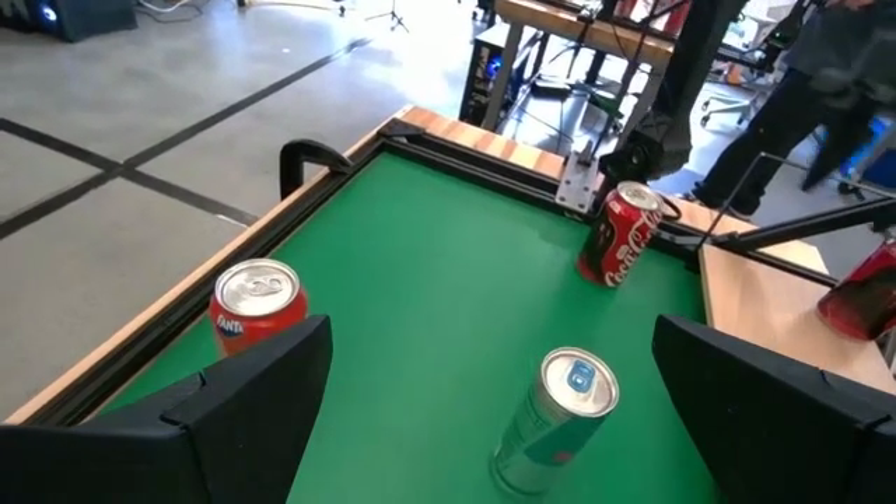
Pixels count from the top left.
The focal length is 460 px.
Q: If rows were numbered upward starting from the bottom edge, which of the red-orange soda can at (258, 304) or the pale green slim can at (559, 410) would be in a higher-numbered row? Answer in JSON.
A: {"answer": "the red-orange soda can"}
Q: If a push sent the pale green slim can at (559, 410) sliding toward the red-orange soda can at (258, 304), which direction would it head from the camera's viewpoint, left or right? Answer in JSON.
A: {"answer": "left"}
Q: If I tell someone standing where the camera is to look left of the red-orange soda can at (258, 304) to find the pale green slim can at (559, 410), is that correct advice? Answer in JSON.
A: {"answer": "no"}
